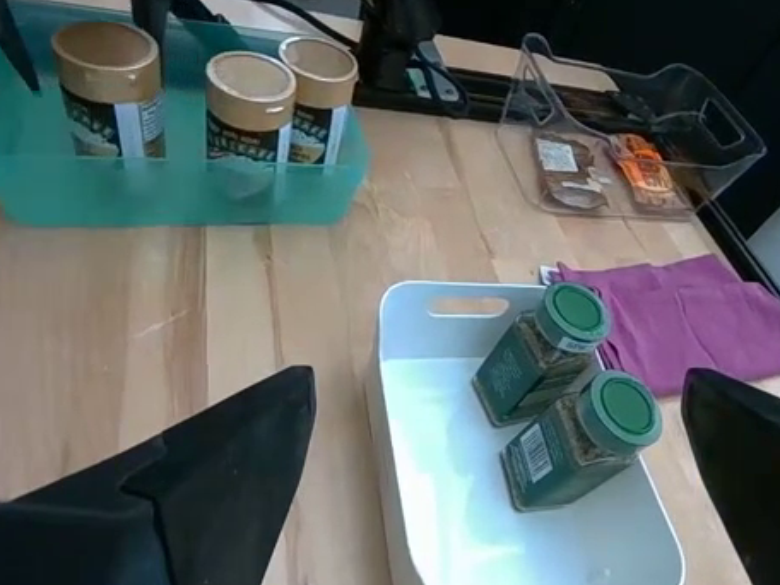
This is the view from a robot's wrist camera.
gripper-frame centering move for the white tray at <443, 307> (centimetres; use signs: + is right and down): -1.2, 8.5
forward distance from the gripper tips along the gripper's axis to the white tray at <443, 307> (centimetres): 25.4
